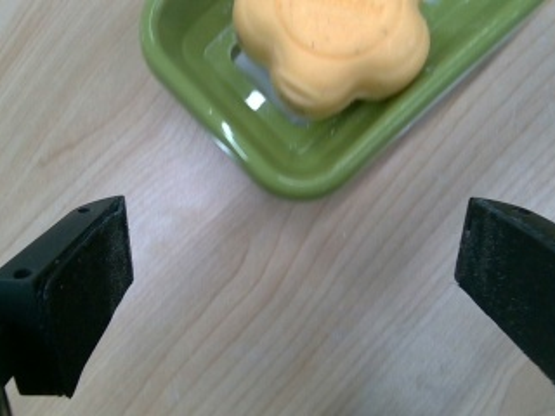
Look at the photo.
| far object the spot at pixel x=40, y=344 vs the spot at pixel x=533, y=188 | the spot at pixel x=533, y=188 |
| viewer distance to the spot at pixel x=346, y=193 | 15.9 centimeters |
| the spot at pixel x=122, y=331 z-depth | 16.4 centimeters |
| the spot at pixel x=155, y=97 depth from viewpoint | 16.0 centimeters |
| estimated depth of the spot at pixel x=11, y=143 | 16.3 centimeters |
